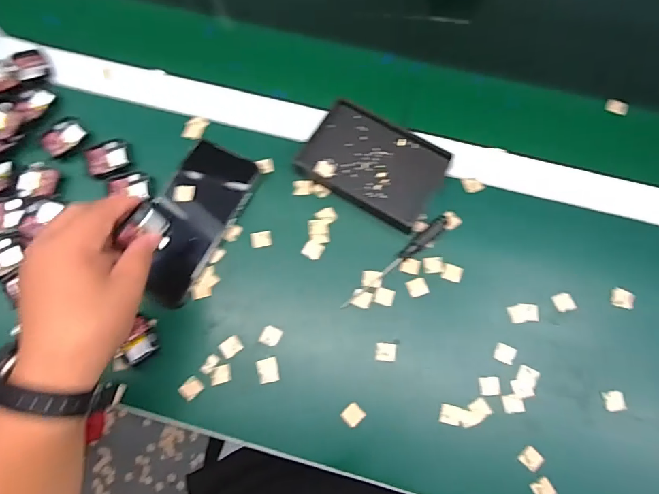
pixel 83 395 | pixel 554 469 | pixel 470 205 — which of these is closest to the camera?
pixel 83 395

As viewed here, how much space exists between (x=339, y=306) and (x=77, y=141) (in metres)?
0.33

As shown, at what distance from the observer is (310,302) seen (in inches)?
16.34

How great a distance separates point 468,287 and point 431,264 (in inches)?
1.62

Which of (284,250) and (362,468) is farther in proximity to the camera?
(284,250)

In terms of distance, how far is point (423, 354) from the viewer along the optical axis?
396mm

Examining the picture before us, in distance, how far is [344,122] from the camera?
456mm

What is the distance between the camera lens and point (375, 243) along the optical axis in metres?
0.43

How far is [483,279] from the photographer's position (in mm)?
414

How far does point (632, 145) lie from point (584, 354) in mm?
267

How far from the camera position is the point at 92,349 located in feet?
1.01

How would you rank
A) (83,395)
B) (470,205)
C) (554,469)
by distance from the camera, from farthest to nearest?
(470,205)
(554,469)
(83,395)

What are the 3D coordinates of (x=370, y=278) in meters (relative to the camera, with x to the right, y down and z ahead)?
(0.039, 0.031, 0.417)

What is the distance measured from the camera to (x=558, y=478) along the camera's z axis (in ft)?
1.17

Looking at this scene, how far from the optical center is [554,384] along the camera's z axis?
38.2cm

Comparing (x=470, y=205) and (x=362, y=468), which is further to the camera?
(x=470, y=205)

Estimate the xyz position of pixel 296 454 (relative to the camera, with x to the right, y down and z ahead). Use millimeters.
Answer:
(-28, 180, 375)

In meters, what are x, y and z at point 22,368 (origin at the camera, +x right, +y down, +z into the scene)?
(-0.207, 0.082, 0.303)

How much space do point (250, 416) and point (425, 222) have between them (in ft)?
0.80

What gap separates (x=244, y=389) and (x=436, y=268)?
8.32 inches

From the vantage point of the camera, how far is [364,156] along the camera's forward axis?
44.3 cm

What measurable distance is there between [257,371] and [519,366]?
237 millimetres

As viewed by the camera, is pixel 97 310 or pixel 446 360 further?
pixel 446 360
